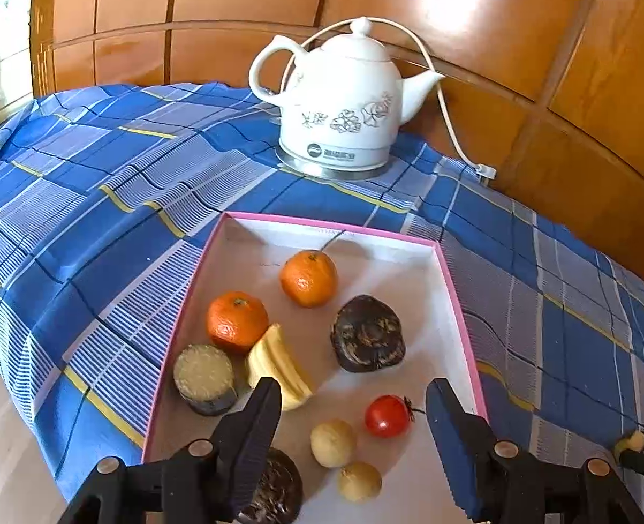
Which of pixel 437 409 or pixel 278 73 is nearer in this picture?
pixel 437 409

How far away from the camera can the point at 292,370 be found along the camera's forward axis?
0.576 ft

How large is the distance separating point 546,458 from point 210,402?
0.787ft

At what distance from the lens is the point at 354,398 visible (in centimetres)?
19.3

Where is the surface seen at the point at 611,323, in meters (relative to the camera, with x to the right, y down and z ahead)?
(0.370, 0.069, 0.296)

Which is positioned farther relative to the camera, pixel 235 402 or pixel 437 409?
pixel 235 402

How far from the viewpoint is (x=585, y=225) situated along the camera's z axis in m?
0.44

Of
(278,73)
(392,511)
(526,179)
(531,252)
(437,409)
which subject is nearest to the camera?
(437,409)

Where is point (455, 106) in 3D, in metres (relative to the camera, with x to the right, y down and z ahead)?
(0.205, -0.255, 0.453)

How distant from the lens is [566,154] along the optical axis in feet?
1.32

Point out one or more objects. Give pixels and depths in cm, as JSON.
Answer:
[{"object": "pink-rimmed tray", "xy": [451, 301], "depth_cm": 23.2}, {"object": "dark fruit", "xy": [367, 334], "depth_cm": 19.9}, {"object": "wooden wall panels", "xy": [596, 84], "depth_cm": 30.9}, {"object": "white electric kettle", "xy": [348, 109], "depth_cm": 33.2}, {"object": "cherry tomato", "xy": [387, 416], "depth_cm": 16.5}]

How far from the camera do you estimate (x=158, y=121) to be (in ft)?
1.56

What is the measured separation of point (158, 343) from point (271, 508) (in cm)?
13.2

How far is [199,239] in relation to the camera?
0.28m

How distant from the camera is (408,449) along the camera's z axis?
0.17 m

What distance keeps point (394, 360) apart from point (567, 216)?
1.578ft

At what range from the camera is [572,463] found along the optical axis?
167 mm

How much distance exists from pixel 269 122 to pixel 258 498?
47.8cm
